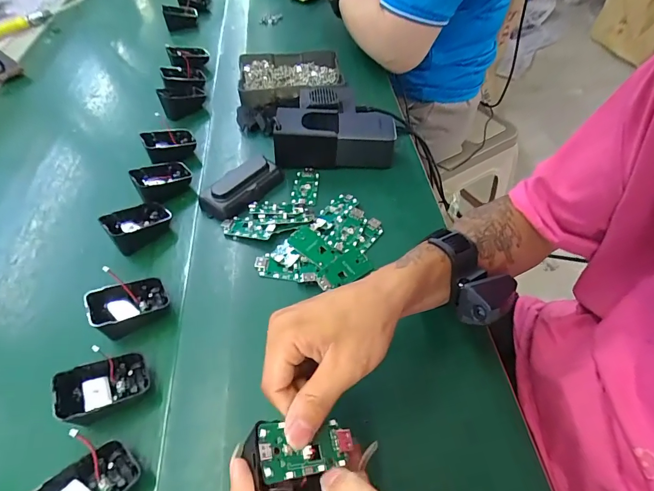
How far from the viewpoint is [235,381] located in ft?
1.125

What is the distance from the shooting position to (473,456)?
0.320 meters

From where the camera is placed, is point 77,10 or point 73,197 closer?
point 73,197

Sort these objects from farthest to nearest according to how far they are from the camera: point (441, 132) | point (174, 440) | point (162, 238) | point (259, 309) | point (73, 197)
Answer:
point (441, 132)
point (73, 197)
point (162, 238)
point (259, 309)
point (174, 440)

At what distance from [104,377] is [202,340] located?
0.086 metres

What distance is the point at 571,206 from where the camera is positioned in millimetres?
348

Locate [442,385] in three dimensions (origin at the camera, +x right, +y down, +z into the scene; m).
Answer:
(0.103, 0.126, 0.346)

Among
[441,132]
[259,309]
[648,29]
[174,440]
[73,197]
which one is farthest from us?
[648,29]

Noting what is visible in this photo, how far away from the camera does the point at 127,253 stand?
0.449 metres

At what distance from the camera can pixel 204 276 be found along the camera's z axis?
0.414m

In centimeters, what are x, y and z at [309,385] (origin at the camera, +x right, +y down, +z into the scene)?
(-1.1, 9.0, 24.8)

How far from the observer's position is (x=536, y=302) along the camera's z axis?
521mm

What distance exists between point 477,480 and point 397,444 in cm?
6.6

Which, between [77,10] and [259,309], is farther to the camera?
[77,10]

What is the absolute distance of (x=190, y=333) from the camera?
1.216 feet

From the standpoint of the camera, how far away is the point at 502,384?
339 mm

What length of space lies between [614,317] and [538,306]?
134 millimetres

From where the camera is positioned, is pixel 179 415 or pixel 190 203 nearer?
pixel 179 415

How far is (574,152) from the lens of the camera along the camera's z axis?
0.329 m

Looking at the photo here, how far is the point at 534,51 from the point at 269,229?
233.4cm

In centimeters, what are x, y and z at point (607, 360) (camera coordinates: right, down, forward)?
(27.2, 11.1, 37.4)

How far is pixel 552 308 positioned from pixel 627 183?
253 mm

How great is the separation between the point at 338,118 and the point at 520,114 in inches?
60.58
